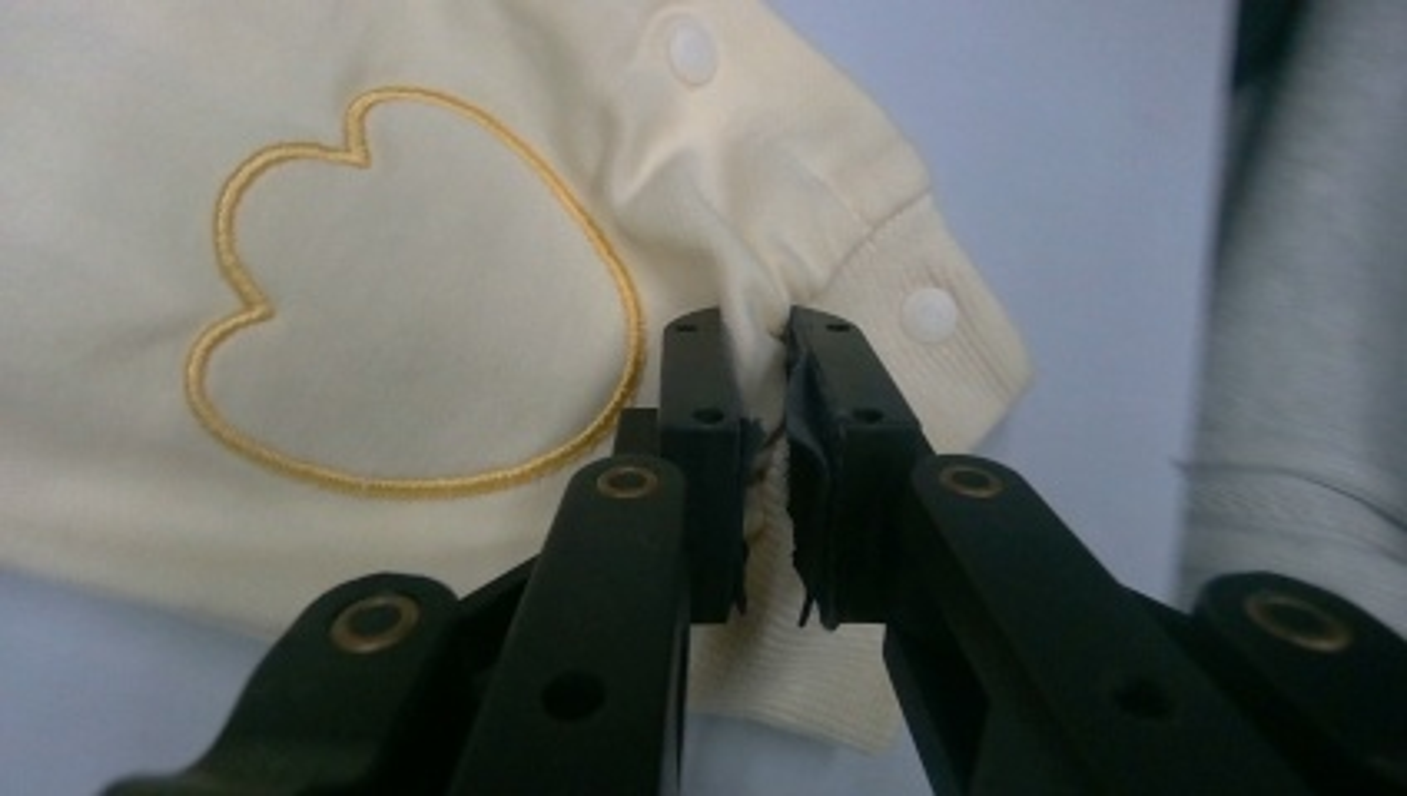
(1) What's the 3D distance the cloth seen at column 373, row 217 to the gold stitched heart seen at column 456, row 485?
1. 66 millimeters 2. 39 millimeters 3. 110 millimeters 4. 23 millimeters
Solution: 2. 39 millimeters
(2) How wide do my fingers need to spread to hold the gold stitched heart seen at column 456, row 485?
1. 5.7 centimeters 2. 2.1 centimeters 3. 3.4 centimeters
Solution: 1. 5.7 centimeters
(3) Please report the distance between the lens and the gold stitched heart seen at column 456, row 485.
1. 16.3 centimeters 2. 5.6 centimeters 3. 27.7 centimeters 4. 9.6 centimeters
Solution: 4. 9.6 centimeters
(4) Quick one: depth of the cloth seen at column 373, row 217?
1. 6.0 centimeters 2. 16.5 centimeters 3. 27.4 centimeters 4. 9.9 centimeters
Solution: 4. 9.9 centimeters
